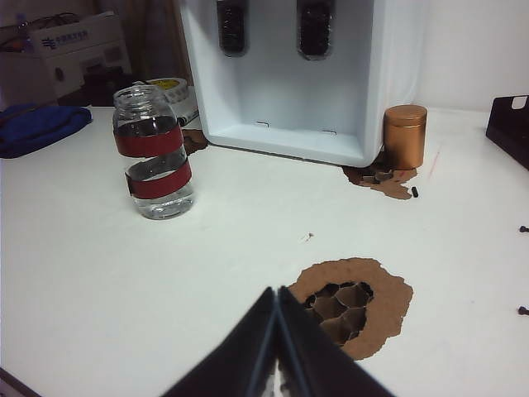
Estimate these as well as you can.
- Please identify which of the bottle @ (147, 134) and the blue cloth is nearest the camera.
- The bottle
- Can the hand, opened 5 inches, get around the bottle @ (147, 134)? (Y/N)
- Y
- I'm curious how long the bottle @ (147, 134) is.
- Roughly 5.3 inches
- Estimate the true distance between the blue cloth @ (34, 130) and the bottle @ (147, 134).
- Roughly 15.4 inches
